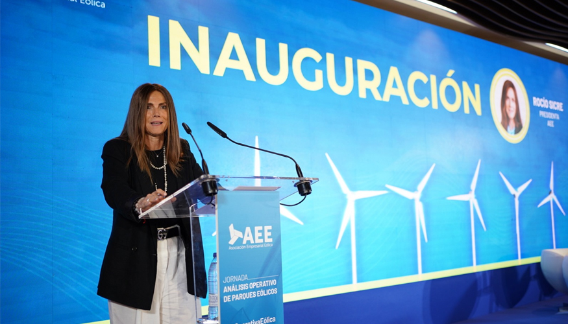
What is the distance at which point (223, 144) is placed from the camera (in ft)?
11.7

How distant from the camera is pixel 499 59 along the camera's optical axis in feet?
19.1

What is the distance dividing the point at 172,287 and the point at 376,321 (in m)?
2.78

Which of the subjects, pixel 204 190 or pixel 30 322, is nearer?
pixel 204 190

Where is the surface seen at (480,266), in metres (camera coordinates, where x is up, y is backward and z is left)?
(-1.09, -5.15, -2.06)

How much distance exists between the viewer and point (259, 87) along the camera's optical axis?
377cm

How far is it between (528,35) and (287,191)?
213 inches

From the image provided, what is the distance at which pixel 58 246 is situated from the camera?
2.84 meters

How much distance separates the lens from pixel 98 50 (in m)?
3.09

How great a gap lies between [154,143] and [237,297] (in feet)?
2.58

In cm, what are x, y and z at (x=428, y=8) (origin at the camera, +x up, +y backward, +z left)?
(160, -511, -150)

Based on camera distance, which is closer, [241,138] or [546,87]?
[241,138]

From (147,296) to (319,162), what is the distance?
2408 mm

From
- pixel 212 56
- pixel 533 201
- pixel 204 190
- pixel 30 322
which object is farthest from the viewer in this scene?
pixel 533 201

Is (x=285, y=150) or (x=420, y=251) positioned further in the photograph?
(x=420, y=251)

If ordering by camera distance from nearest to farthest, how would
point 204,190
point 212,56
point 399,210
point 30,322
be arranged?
point 204,190, point 30,322, point 212,56, point 399,210

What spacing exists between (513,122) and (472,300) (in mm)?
2222

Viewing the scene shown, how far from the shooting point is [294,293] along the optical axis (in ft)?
12.1

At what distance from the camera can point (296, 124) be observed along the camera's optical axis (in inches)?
154

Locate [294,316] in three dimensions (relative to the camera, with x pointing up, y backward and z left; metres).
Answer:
(-1.16, -3.68, -0.08)

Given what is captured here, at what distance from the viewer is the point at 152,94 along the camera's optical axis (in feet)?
6.60

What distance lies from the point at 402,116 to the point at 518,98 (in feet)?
7.32

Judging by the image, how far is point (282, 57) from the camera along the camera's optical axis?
12.9 feet
